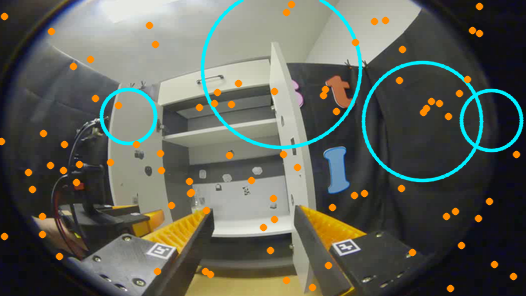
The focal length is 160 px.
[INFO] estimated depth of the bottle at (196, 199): 77.9 centimetres
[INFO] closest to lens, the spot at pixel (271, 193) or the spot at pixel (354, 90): the spot at pixel (271, 193)
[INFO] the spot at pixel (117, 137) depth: 30.8 centimetres
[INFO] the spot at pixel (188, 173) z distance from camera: 76.7 centimetres
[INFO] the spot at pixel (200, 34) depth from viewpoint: 153.8 centimetres
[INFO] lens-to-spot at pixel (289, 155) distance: 41.2 centimetres
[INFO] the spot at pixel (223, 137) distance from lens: 72.1 centimetres
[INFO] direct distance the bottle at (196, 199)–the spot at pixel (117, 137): 59.3 centimetres
